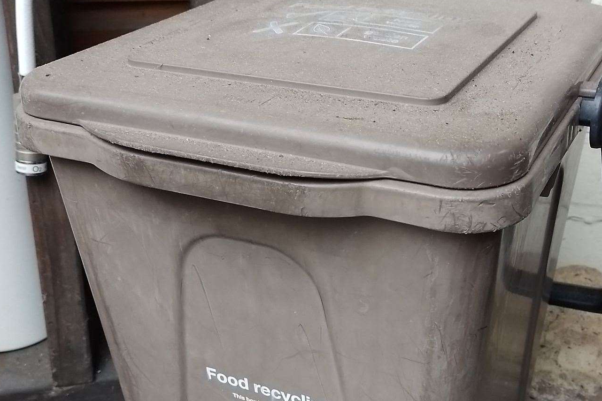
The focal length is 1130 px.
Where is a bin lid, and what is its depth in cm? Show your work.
Location: (337, 83)
Endpoints: (21, 92), (592, 71)
Span in pixels = √((592 - 21)² + (92 - 71)²) = 571 px
Real span ≈ 34.3 cm
Distance from the camera = focal length · real span / span in pixels = 1130 · 34.3 / 571 = 67.9 cm
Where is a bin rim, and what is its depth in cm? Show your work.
Location: (306, 189)
Endpoints: (21, 137), (530, 202)
Span in pixels = √((530 - 21)² + (202 - 137)²) = 513 px
Real span ≈ 28.7 cm
Distance from the camera = focal length · real span / span in pixels = 1130 · 28.7 / 513 = 63.2 cm
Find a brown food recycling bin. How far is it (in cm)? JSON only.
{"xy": [336, 260], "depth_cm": 67.0}
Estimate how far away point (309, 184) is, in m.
0.628
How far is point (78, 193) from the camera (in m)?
0.726
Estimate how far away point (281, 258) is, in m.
0.687
